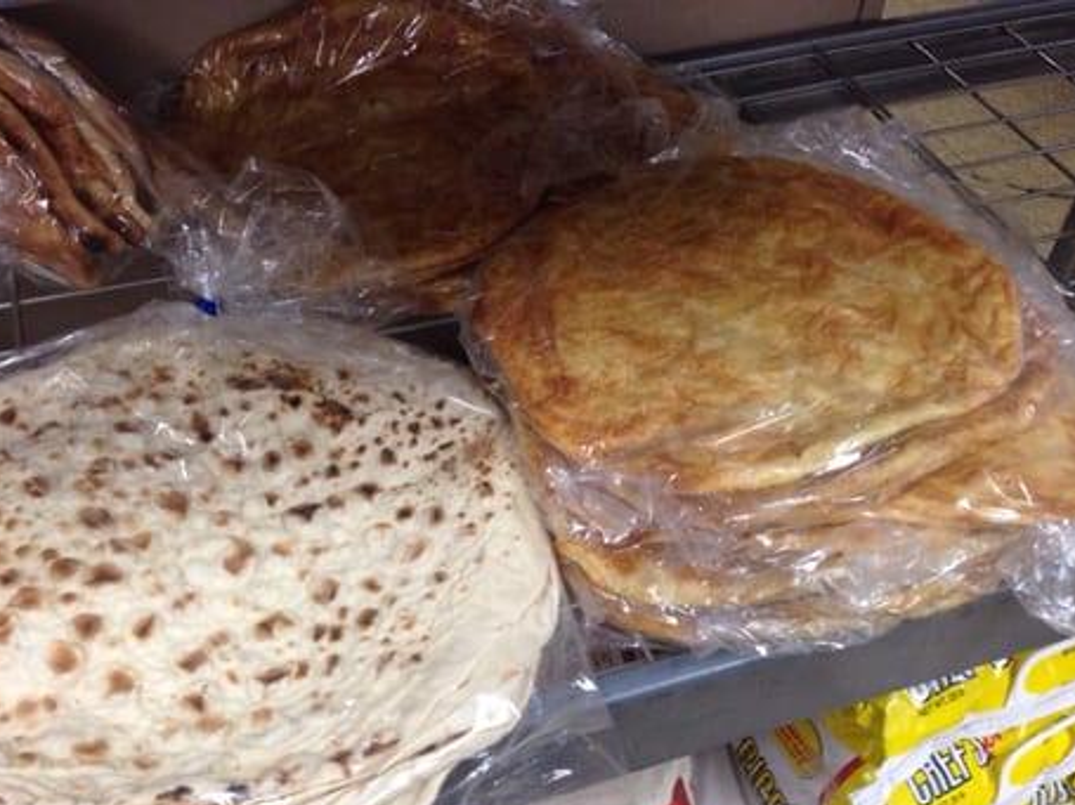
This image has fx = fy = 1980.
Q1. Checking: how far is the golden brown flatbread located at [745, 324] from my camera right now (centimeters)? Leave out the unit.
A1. 109.2

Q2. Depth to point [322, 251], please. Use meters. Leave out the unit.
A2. 1.171

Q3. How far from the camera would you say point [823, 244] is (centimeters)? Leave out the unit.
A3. 113.6

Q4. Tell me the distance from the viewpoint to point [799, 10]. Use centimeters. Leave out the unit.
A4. 149.8

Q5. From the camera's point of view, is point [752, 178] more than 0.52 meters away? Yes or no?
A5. Yes

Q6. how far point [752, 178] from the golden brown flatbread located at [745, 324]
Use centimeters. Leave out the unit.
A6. 14.2

